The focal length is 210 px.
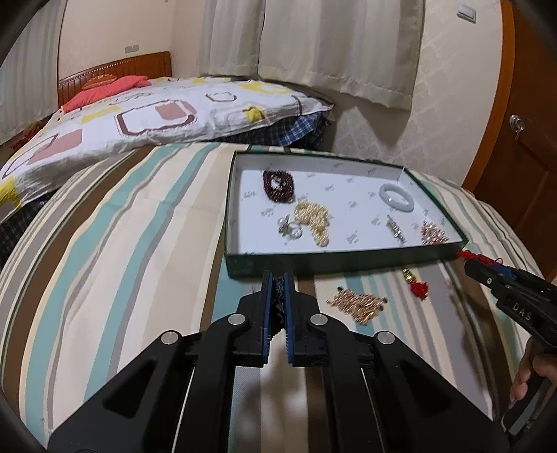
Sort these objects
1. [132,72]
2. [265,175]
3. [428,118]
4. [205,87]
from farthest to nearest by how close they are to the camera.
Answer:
[132,72] > [205,87] > [428,118] > [265,175]

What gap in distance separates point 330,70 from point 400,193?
2.459 feet

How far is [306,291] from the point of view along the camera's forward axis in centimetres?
19.0

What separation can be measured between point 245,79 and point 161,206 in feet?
4.07

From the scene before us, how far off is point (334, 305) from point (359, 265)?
5.1 centimetres

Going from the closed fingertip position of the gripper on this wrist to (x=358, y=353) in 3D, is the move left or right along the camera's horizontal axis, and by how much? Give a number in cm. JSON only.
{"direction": "right", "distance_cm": 2.8}

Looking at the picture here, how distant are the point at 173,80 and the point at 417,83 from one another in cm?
205.7

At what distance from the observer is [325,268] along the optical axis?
199 millimetres

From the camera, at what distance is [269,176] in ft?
1.03

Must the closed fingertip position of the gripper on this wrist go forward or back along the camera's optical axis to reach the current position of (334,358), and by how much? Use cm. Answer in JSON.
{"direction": "back", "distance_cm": 7.2}

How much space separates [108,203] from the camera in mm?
246

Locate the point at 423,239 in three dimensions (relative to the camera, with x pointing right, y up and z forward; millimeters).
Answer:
(209, -21, 259)

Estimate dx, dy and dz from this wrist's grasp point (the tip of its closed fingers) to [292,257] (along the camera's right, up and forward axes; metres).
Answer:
(0.012, 0.008, 0.048)

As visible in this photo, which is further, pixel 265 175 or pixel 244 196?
pixel 265 175

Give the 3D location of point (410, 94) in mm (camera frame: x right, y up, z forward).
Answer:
(542, 533, 634)

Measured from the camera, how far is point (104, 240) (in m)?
0.20

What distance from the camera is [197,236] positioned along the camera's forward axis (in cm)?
22.3

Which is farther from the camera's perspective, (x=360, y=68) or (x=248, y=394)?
(x=360, y=68)

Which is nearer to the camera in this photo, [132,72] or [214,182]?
[214,182]

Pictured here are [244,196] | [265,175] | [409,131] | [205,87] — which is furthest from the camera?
[205,87]

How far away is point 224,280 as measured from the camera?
7.39 inches

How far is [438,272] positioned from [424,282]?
0.130 feet

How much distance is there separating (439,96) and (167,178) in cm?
96.9

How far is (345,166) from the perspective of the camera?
35.8 centimetres

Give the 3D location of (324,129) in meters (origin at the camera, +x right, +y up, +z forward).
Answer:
(0.234, 0.489, 1.010)

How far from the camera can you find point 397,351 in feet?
0.18

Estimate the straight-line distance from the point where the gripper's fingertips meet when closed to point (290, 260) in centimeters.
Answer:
5.1
